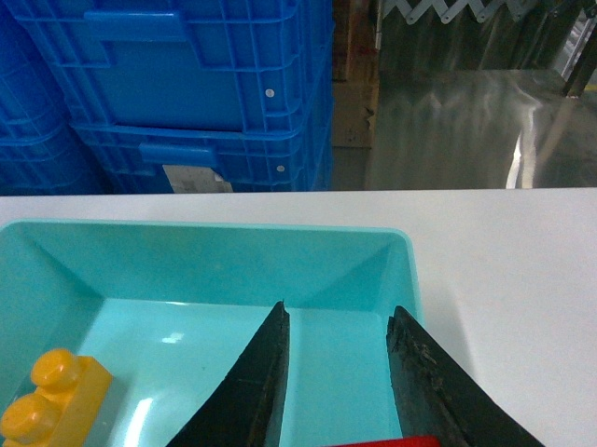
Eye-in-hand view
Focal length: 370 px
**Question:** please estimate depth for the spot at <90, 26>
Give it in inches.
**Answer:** around 14.9 inches

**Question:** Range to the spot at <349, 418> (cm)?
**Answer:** around 27.2 centimetres

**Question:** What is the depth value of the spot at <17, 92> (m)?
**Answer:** around 0.437 metres

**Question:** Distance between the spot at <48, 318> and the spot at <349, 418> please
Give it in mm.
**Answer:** around 272 millimetres

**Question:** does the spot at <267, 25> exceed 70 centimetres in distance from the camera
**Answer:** no

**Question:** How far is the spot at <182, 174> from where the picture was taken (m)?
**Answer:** around 0.534 metres

